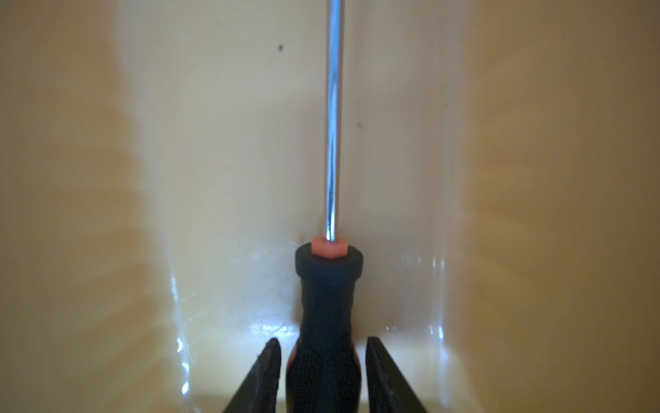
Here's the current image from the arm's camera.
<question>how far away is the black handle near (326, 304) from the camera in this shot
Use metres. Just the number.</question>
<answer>0.084</answer>
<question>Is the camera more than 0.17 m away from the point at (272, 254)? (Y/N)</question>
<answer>N</answer>
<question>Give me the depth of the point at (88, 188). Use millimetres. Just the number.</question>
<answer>87</answer>
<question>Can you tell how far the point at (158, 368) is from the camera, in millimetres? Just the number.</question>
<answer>110</answer>
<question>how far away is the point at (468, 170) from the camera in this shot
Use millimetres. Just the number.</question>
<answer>92</answer>
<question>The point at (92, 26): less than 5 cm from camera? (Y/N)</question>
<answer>N</answer>
